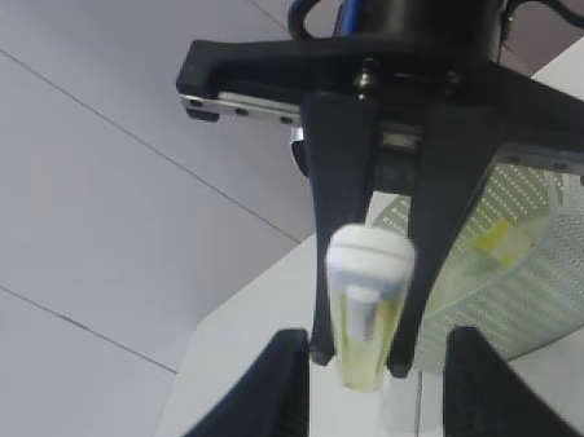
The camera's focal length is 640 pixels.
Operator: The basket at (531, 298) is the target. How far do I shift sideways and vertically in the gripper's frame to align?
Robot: 10.5 cm to the right, then 13.2 cm down
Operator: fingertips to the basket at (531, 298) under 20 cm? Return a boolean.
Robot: false
